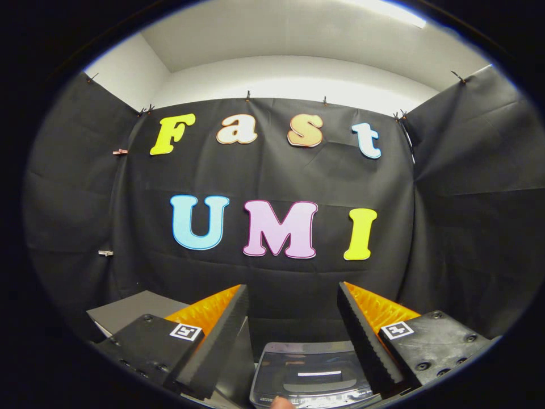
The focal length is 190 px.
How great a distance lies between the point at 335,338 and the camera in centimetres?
74.1

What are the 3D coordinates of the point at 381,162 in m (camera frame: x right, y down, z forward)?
(0.623, -0.293, 0.924)

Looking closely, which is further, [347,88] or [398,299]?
[347,88]

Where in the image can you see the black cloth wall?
(466, 199)

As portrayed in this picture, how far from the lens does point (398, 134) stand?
972mm

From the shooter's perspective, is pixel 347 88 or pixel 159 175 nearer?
pixel 159 175

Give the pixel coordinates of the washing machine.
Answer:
(313, 378)

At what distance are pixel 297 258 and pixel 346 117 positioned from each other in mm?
994

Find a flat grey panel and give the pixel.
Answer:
(125, 312)

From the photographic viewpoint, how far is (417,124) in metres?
0.834

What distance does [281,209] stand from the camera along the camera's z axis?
2.907 ft

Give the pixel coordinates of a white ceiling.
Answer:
(296,34)

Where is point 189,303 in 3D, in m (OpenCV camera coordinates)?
(-0.475, 0.604, 0.811)

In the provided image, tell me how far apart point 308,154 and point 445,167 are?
0.772 m

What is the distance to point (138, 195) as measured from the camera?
87.6 centimetres

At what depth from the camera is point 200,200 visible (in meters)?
0.882

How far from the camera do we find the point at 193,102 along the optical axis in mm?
975

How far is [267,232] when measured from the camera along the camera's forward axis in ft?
2.860

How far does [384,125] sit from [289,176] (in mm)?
807

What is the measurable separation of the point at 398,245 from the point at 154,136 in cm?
162.5

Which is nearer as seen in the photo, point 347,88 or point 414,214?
point 414,214
